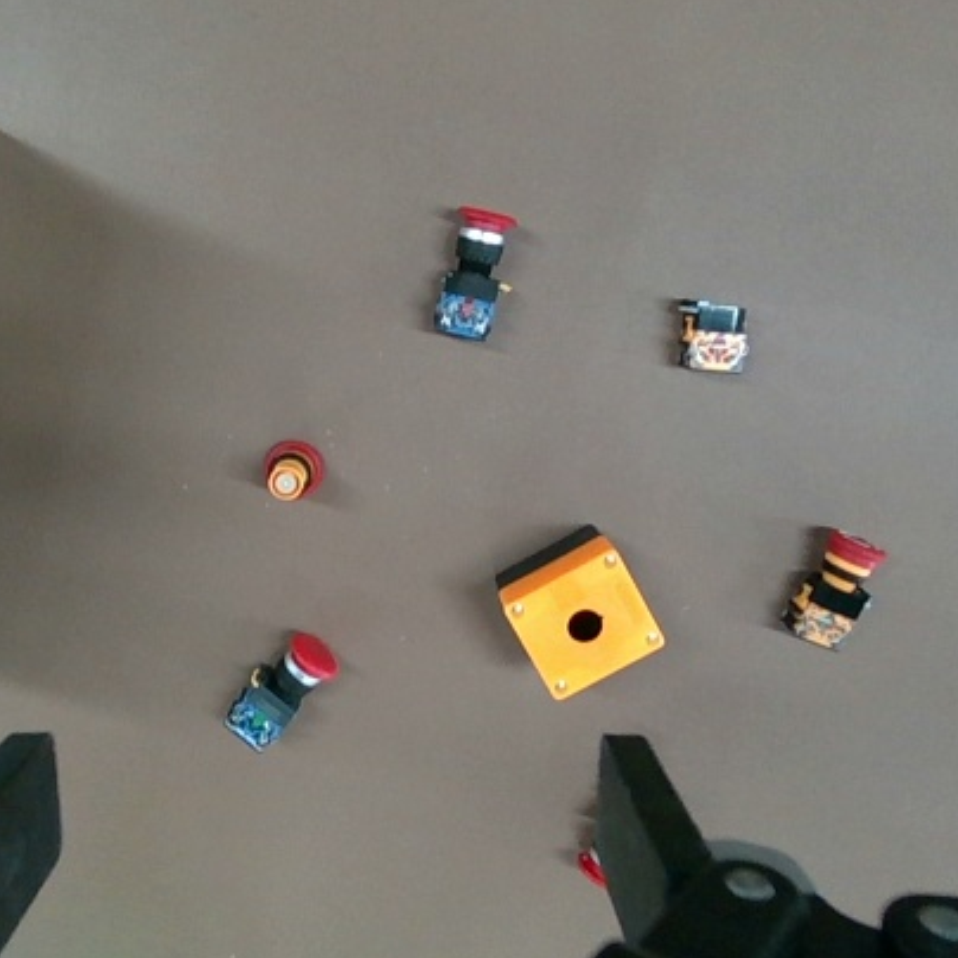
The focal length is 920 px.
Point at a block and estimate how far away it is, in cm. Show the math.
Position in the image: (579, 617)
Edges: (522, 642), (632, 582)
Span in pixels = √((632 − 522)² + (642 − 582)²) = 125 px
Actual span ≈ 7.7 cm
Distance from the camera = focal length × actual span / span in pixels = 920 × 7.7 / 125 = 56.7 cm
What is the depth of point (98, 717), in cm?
64.1
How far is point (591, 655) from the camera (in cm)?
56.9
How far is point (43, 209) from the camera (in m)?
0.580
